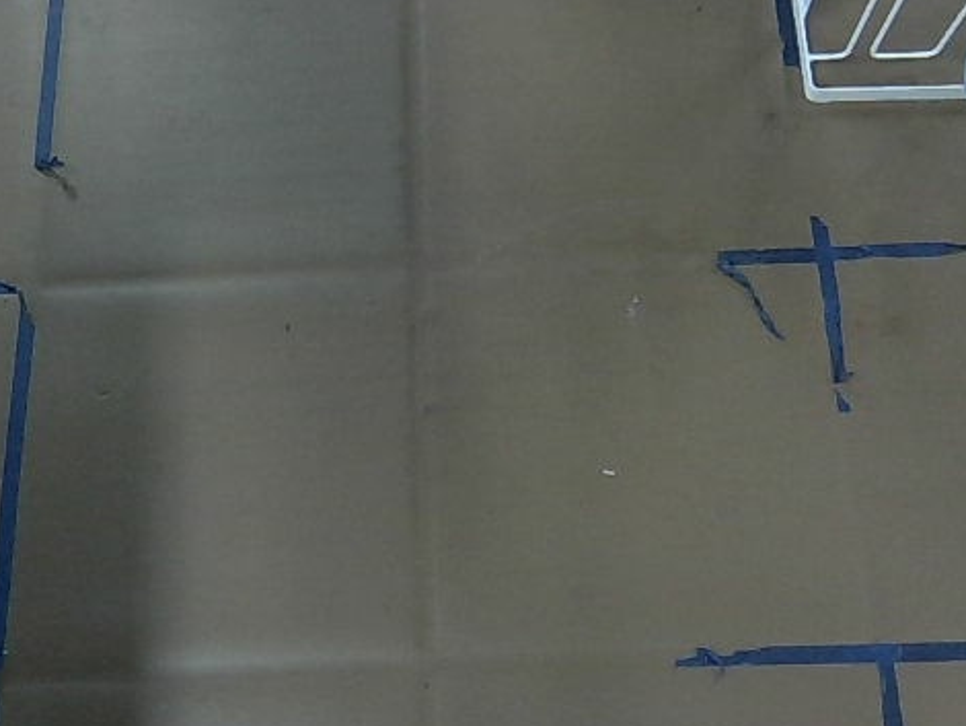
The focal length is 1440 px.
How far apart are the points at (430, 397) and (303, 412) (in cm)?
7.6
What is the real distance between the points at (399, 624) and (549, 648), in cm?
8.3
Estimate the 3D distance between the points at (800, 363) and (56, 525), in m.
0.445
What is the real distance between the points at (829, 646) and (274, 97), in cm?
47.8
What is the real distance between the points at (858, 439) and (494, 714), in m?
0.263
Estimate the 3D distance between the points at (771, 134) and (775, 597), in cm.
29.3
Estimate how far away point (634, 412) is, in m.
0.838
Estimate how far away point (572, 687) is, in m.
0.777
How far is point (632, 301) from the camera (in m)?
0.868
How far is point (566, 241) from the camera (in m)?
0.890
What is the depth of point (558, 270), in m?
0.876
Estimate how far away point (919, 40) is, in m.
0.930
